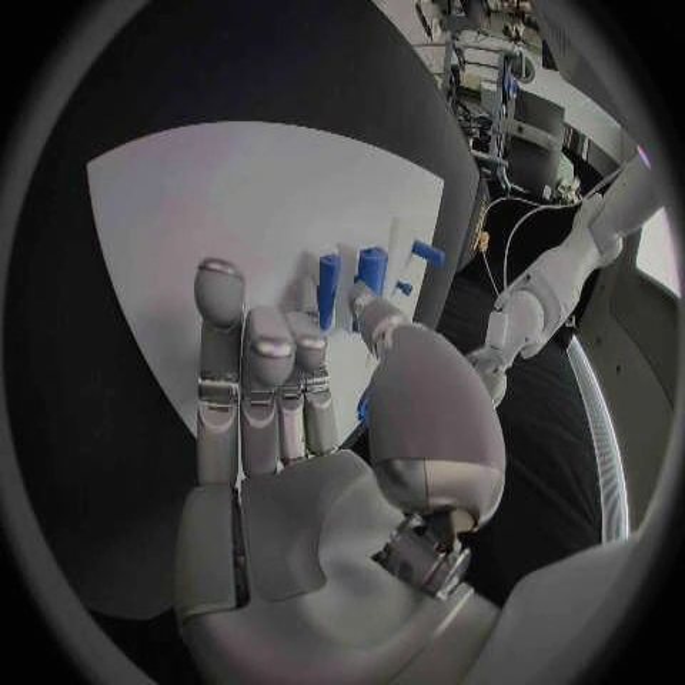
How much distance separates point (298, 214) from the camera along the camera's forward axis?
0.371ft

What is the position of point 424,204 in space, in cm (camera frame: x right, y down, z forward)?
(12.3, -15.5, 22.8)

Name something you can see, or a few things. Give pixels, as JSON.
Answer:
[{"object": "board", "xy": [171, 214]}]

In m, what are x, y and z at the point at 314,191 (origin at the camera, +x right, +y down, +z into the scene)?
(-0.015, -0.081, 0.114)

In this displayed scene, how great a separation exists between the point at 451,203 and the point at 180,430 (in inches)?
20.02

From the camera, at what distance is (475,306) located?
1.855 metres

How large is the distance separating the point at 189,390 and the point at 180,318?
0.134ft

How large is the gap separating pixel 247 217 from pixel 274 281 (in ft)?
0.128

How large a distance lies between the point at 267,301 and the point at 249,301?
0.014 meters

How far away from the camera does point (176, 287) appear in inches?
3.01

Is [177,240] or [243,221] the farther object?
[243,221]

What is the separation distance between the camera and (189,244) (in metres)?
0.074

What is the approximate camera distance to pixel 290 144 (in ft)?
0.289

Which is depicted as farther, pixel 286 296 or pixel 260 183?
pixel 286 296

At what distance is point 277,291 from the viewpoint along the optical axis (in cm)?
12.6

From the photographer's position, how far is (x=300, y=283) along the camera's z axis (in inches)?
5.41

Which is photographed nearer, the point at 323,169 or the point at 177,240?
the point at 177,240

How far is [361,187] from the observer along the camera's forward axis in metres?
0.140
